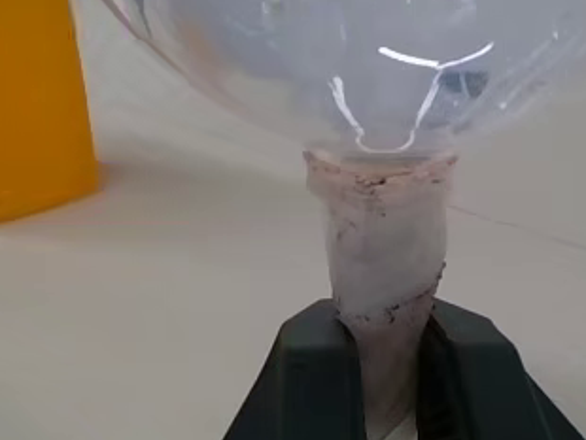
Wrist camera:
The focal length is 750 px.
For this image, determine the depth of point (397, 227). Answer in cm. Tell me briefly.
Along the camera's viewing axis, point (397, 227) is 8 cm out.

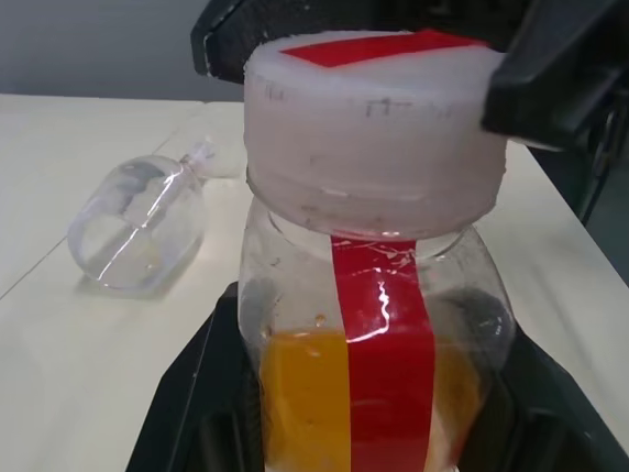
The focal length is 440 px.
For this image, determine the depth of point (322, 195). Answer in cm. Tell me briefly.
Along the camera's viewing axis, point (322, 195) is 6 cm out.

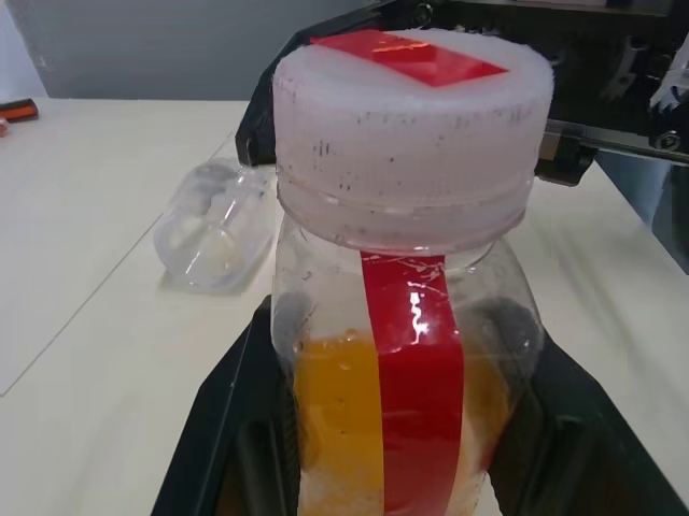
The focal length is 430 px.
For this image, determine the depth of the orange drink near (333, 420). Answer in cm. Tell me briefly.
Along the camera's viewing axis, the orange drink near (333, 420) is 6 cm out.

